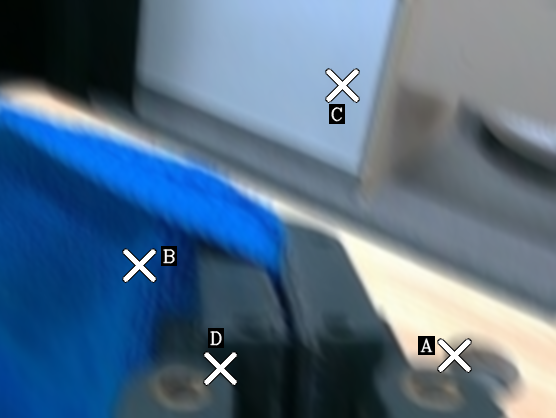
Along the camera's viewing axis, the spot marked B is 4 inches out.
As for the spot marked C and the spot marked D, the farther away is the spot marked C.
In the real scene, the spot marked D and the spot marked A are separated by 18 inches, point to point.
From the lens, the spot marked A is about 19 inches away.
